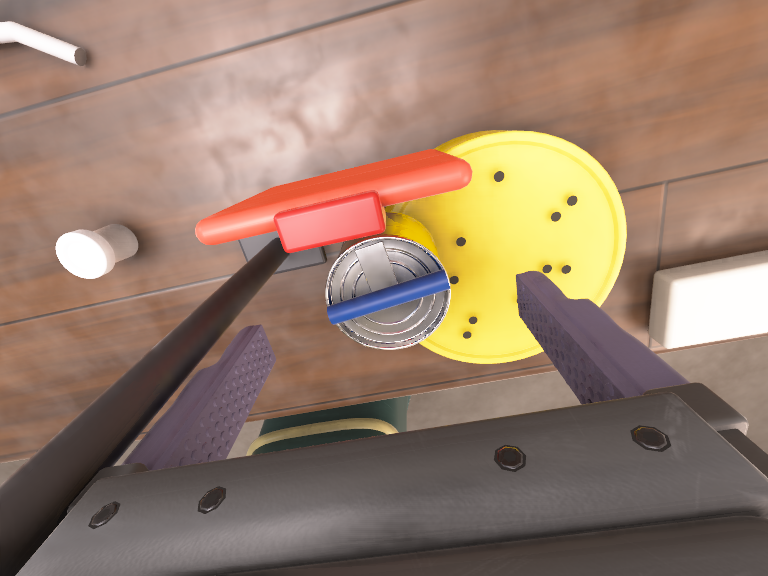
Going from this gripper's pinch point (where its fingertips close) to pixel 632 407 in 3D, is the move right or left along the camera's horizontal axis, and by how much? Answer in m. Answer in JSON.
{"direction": "right", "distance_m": 0.039}

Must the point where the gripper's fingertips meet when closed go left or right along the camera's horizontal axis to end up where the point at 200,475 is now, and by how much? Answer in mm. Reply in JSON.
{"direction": "left", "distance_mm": 36}

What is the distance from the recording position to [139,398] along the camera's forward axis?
103 millimetres

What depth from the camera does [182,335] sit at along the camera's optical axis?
13.0 cm

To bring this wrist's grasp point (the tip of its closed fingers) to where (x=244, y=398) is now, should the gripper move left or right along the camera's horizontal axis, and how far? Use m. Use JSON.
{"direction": "left", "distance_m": 0.054}

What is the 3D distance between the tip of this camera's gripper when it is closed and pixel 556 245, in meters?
0.129

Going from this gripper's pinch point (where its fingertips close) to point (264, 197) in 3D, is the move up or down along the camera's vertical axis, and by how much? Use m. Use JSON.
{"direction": "up", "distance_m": 0.052}

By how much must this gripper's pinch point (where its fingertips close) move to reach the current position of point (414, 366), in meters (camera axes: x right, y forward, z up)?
(0.025, 0.155, -0.056)

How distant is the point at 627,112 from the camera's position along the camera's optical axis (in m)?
0.223

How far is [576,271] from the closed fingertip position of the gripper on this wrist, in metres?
0.142

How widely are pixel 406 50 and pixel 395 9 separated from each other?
2.1 cm

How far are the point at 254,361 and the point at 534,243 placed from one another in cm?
17.4

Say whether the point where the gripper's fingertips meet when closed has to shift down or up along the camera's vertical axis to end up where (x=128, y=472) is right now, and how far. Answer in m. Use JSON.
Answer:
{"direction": "down", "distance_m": 0.030}

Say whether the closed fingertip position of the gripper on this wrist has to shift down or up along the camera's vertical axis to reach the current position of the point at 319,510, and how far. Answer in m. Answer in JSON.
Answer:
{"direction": "down", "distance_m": 0.020}

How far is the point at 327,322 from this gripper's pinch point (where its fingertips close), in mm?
147

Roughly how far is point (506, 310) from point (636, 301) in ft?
0.418

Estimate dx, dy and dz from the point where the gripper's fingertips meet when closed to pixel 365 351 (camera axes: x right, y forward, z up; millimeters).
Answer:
(-18, 149, -42)

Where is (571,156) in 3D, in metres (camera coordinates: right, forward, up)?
(0.105, 0.193, 0.073)

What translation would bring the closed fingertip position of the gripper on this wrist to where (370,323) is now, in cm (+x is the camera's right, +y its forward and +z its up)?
(-0.9, 2.7, -0.5)

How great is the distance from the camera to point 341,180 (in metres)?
0.137
